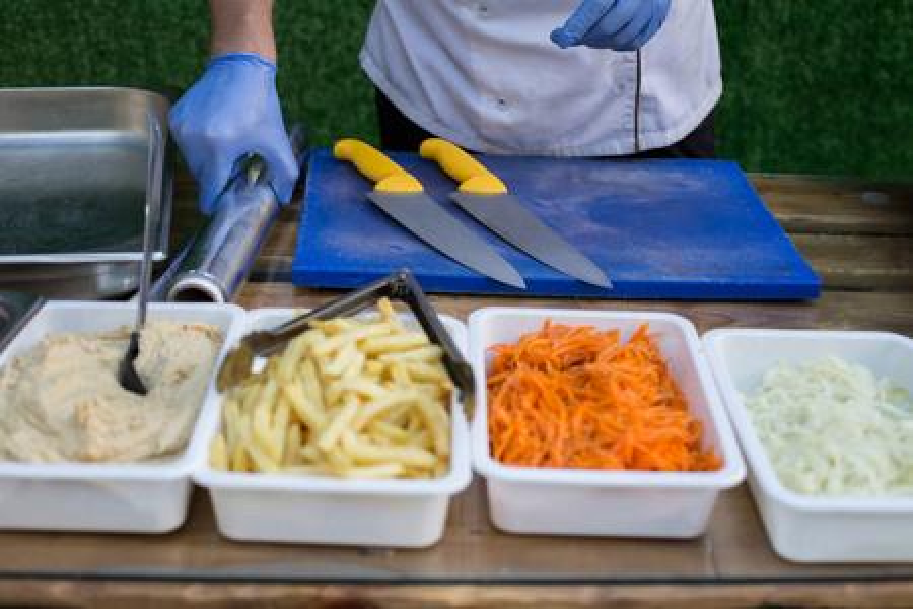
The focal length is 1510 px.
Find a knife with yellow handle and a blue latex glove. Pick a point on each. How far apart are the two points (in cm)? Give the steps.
Knife with yellow handle: pixel (425, 214), depth ≈ 165.6 cm
Blue latex glove: pixel (234, 126), depth ≈ 164.1 cm
Gap across the image ≈ 22.7 cm
Depth gap = 165.6 - 164.1 = 1.5 cm
Straight-line distance = sqrt(gap across the image^2 + depth gap^2) = sqrt(22.7^2 + 1.5^2) = 22.7 cm
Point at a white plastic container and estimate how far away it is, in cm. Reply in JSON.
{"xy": [605, 488], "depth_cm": 119.3}
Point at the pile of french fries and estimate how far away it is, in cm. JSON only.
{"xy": [343, 404], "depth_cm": 122.0}
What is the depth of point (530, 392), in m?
1.301
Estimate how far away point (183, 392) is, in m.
1.276
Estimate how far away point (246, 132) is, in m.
1.649
